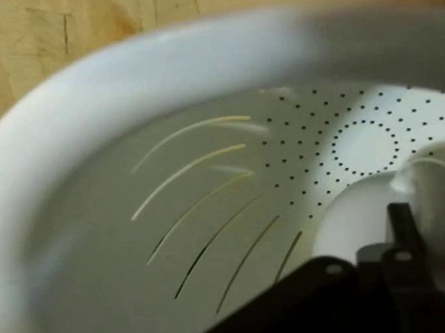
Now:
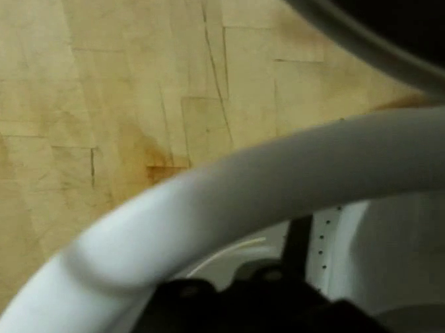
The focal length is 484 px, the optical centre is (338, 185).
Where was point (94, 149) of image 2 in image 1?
[66, 15]
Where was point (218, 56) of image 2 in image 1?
out of view
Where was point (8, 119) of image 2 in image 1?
out of view
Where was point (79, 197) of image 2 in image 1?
[54, 65]
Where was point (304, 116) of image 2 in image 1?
out of view
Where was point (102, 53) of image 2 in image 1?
out of view
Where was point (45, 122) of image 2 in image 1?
out of view
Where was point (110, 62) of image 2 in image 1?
out of view
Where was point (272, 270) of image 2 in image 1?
on the gripper
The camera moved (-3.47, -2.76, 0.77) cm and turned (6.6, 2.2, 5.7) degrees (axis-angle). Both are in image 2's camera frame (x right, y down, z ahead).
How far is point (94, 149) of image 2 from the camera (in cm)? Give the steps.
Same point in image 1: (66, 15)
Lens distortion: small
With the camera's turn undone = (66, 15) rotated by (-6.6, -2.2, -5.7) degrees = (37, 100)
Shift in x = 37 - 94 = -57 px
Pixels from centre = 37 - 338 = -301 px
Depth = (focal length · move right - pixels from centre · move ahead) / shift = (484 · (-3.47) - (-301) · 0.77) / (-57) = (-1679.48 - (-231.77)) / (-57) = -1447.71 / (-57) = 25.4 cm
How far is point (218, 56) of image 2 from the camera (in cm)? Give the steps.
Same point in image 1: out of view, so can't triangulate
Depth ≈ 23.6 cm
